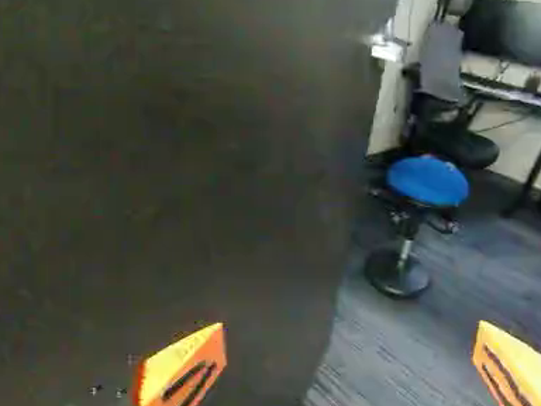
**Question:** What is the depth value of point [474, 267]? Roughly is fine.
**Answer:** 1.6 metres

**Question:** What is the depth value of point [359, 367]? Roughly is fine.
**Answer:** 1.1 metres

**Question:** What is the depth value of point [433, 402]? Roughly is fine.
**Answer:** 1.0 metres

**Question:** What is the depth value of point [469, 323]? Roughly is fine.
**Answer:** 1.3 metres

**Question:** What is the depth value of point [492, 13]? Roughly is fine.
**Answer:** 2.3 metres

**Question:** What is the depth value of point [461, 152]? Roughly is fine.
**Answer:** 1.7 metres

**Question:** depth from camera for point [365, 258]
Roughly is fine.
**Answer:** 1.7 metres

